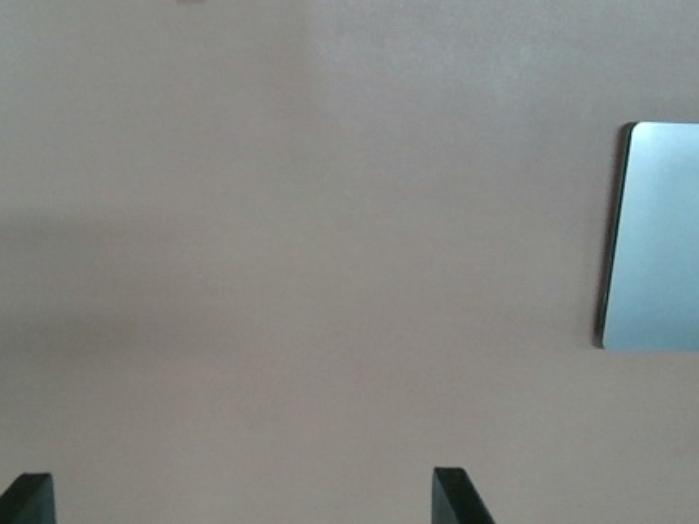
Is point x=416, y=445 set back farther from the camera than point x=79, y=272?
Yes.
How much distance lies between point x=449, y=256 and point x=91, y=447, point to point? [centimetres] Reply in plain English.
37.2 cm or so.
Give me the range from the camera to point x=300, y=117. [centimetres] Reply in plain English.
Looks like 53.3 cm.
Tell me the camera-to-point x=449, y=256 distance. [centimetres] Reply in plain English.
That's 58.2 cm.
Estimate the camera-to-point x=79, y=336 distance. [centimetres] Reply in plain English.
Somewhere near 54.9 cm.
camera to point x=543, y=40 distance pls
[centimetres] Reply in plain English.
About 54.8 cm.
